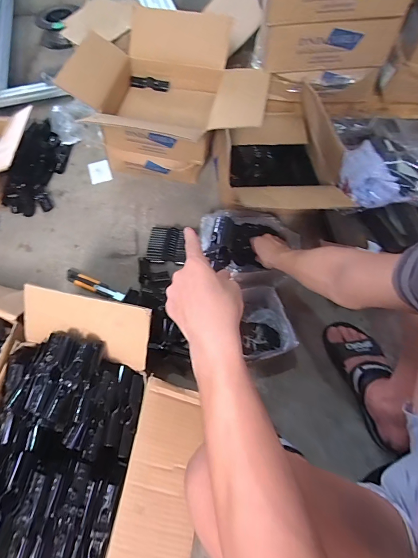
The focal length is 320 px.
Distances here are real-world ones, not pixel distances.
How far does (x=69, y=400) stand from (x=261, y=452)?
39.5 cm

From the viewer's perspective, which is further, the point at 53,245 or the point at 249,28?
the point at 249,28

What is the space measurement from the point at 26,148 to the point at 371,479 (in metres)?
1.198

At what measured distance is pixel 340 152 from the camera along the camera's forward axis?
0.840m

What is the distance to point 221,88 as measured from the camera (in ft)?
3.102

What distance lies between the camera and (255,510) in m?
0.306

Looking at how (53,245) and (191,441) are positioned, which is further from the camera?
(53,245)

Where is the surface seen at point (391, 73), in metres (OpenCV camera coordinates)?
(0.512, -0.600, 0.917)

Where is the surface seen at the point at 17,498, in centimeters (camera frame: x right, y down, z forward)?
(-31.7, 34.1, 55.9)

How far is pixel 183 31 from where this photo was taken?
87.9 cm

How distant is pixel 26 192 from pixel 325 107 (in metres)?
1.007

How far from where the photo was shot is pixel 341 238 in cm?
96.9

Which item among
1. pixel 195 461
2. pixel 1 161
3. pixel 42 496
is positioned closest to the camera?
pixel 195 461

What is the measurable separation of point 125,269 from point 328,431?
0.592 m

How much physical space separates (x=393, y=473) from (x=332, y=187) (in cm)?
58.7

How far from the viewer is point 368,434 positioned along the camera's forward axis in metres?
0.799

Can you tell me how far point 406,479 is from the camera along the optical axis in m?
0.569

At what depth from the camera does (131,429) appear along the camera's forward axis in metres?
0.641

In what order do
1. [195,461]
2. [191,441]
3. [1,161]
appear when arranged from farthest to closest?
[1,161]
[191,441]
[195,461]

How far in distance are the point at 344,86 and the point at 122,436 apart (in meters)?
1.040

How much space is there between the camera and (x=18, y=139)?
80.7 centimetres

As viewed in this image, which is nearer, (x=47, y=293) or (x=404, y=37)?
(x=47, y=293)

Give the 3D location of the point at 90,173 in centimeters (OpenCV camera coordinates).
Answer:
(-41.9, -37.4, 102.2)
